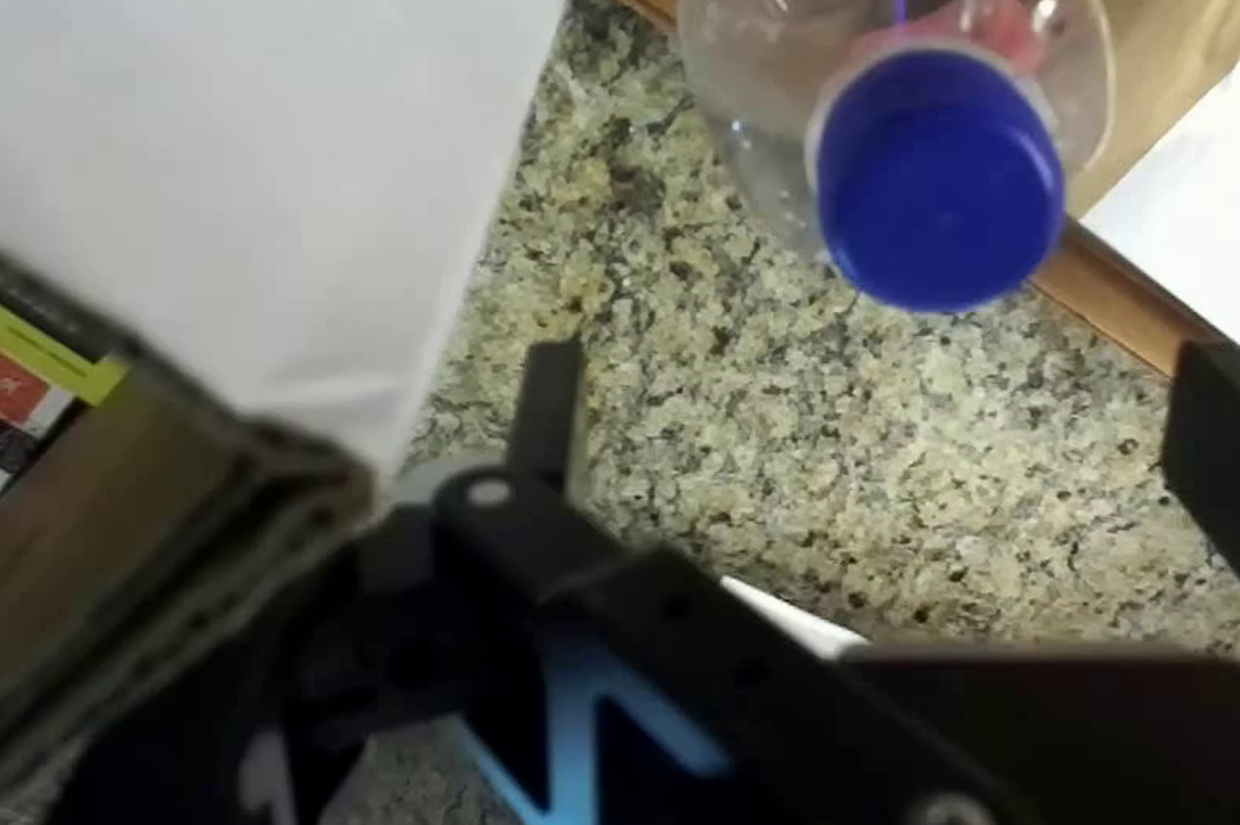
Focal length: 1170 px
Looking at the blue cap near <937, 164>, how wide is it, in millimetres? 28 mm
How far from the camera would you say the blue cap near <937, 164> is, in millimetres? 136 mm
